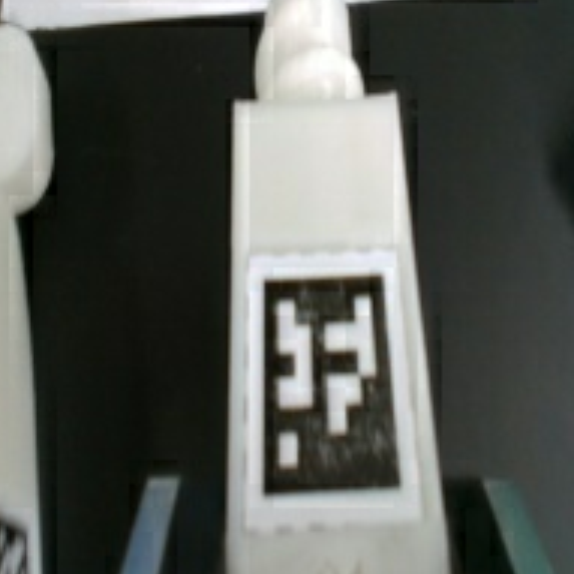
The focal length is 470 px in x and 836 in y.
Q: camera distance: point (x=193, y=431) less than point (x=193, y=106)?
A: yes
Q: closer to camera: point (x=220, y=139) or point (x=512, y=404)? Tell me briefly.
A: point (x=512, y=404)
Q: Tell me how far into the scene point (x=536, y=94) sits, measured from the camera. Answer in millimeters. Tell me briefly.
A: Point (x=536, y=94) sits about 177 mm away.
